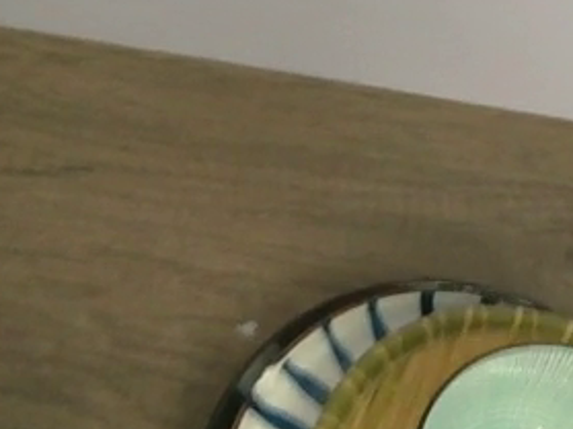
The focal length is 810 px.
Query: I need the actual distance from the spot at pixel 563,362 to the spot at pixel 105,7, not the on-screen one. [m]
Result: Approx. 0.306 meters.
Query: Is it the case that the spot at pixel 469,83 lies farther from the camera than the spot at pixel 165,378? Answer yes or no.
Result: Yes.
Query: Depth comparison between the spot at pixel 563,362 and the spot at pixel 307,259: which is farther?
Result: The spot at pixel 307,259.
Query: which one closer to camera, the spot at pixel 282,329 or the spot at pixel 105,7?
Result: The spot at pixel 282,329.
